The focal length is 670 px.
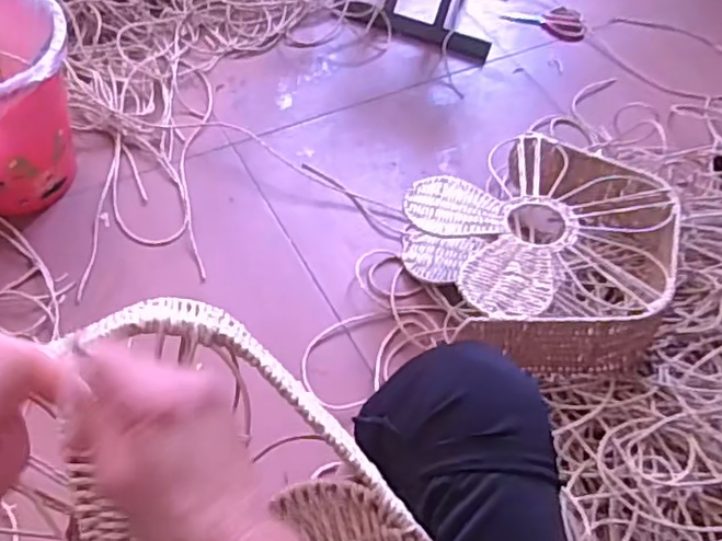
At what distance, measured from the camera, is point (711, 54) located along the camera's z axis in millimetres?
1340

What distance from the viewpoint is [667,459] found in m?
0.822

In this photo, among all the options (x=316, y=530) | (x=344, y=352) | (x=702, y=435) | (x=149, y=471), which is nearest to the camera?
(x=149, y=471)

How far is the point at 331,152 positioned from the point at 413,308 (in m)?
0.318

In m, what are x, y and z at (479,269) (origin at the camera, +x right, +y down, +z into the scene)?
(0.141, -0.001, 0.873)

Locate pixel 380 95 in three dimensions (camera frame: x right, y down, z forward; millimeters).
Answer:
(27, -315, 1228)

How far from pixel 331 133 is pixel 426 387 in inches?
30.39

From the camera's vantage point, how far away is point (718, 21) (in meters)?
1.414

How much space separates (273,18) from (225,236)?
0.481 meters

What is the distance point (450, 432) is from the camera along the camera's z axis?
0.436m

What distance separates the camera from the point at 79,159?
1.015 metres

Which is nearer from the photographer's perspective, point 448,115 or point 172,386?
point 172,386

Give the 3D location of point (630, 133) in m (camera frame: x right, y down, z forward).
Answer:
(0.403, -0.212, 1.112)

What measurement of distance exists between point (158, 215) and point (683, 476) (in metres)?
0.759

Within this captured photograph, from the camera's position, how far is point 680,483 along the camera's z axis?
2.657 ft

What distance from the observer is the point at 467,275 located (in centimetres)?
86.4

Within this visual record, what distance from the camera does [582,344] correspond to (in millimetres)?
857

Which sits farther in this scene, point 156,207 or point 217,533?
point 156,207

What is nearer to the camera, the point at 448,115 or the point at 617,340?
the point at 617,340

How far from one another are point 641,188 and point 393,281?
351mm

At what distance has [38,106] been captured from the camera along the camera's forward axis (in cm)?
85.1

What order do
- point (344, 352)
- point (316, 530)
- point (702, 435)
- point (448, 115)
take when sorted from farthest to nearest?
point (448, 115) > point (344, 352) > point (702, 435) > point (316, 530)

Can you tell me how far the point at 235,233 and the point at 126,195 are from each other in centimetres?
18.2
